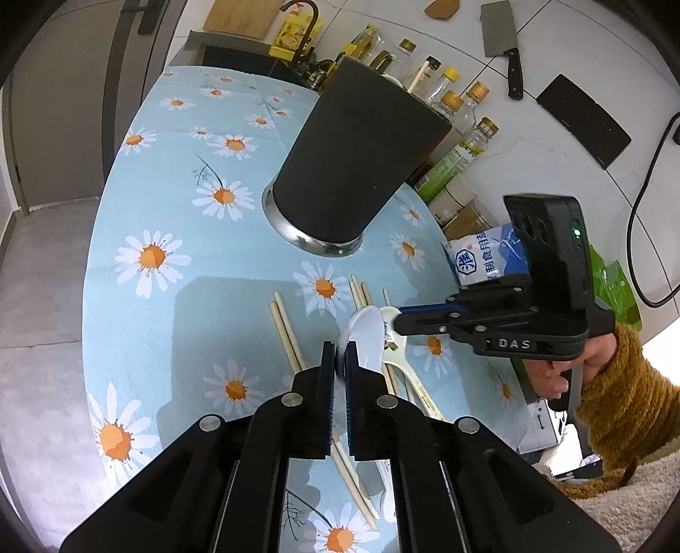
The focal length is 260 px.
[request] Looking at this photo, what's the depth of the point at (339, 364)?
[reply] about 11.8 cm
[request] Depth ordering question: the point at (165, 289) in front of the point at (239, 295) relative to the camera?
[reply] yes
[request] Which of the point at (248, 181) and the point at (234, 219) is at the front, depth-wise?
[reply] the point at (234, 219)
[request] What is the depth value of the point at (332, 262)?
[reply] about 25.4 cm
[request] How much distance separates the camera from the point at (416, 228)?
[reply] about 38.4 cm
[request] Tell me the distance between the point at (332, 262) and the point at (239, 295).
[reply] about 10.1 cm
